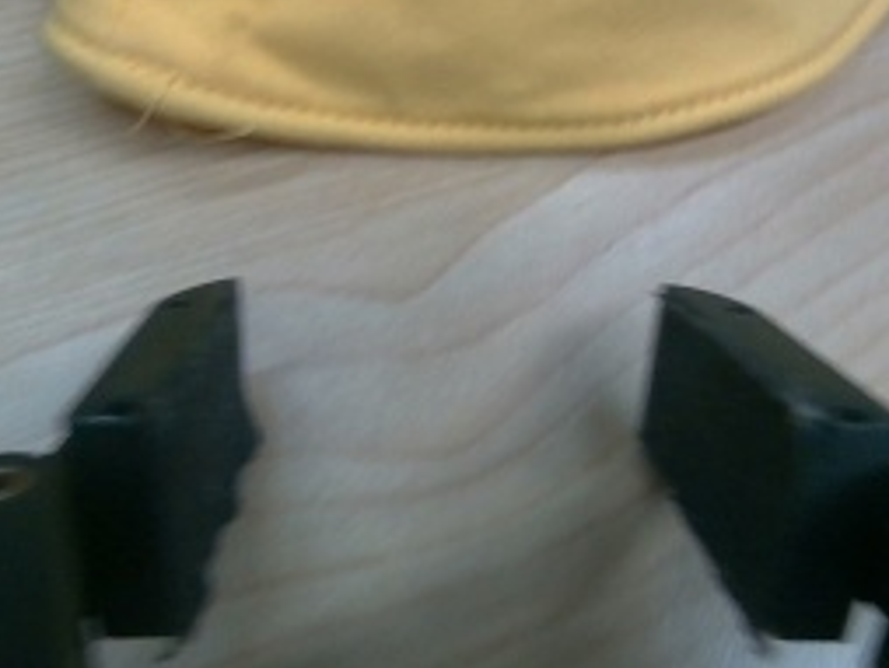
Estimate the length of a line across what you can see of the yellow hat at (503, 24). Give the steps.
Physical size: about 14.2 cm
Opposite edges: (50, 24), (876, 24)
Apparent size = 876 - 50 = 826 px
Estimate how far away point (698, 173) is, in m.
0.129
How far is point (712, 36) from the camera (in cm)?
12.3
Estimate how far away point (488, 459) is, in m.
0.108
